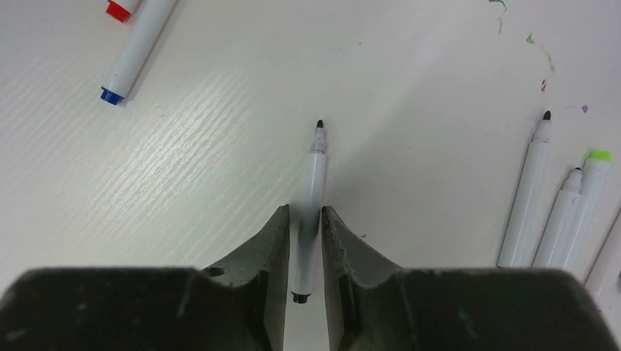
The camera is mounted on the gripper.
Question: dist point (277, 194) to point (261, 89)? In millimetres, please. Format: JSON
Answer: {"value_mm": 51}

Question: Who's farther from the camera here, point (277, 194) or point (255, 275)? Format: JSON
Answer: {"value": "point (277, 194)"}

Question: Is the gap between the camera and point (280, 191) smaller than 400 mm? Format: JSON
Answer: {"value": true}

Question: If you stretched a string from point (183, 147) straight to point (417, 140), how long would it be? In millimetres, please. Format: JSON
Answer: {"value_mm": 114}

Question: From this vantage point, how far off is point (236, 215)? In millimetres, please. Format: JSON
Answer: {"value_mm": 152}

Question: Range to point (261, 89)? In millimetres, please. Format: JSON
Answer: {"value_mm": 151}

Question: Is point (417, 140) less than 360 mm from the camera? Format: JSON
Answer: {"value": true}

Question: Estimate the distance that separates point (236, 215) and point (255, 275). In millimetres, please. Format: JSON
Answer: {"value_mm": 85}

